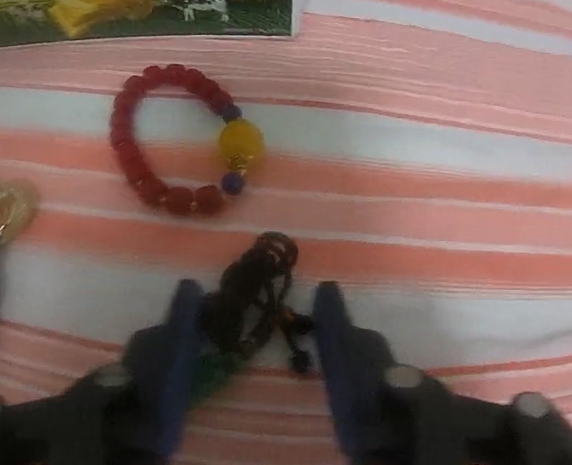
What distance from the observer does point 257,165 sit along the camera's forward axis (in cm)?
15.4

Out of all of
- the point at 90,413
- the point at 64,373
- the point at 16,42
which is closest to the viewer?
the point at 90,413

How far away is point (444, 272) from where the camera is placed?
0.136 metres

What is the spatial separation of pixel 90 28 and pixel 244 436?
189mm

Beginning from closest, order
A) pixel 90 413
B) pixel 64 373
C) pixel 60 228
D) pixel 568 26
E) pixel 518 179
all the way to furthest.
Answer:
pixel 90 413, pixel 64 373, pixel 60 228, pixel 518 179, pixel 568 26

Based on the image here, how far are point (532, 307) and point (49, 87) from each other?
0.213 m

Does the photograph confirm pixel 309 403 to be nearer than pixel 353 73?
Yes

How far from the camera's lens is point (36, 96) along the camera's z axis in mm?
165

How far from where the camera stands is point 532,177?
16.0cm

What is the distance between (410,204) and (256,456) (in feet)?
0.314

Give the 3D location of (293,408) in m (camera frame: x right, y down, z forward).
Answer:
(0.002, 0.047, 0.111)

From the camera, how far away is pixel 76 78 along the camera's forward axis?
0.173 meters

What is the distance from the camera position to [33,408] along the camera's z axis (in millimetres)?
71

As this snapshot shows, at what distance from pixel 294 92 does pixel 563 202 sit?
4.81 inches

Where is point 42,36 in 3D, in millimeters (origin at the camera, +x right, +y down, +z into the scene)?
(-124, -97, 182)

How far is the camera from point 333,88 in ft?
0.589

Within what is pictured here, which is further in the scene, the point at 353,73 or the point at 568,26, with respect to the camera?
the point at 568,26

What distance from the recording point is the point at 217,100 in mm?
167

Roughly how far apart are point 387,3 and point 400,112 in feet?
0.323

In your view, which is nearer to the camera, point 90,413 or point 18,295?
point 90,413

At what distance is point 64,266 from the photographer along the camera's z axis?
0.127 meters

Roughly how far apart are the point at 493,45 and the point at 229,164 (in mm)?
172

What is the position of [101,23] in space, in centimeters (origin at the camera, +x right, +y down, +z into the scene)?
(-8.8, -9.8, 18.0)
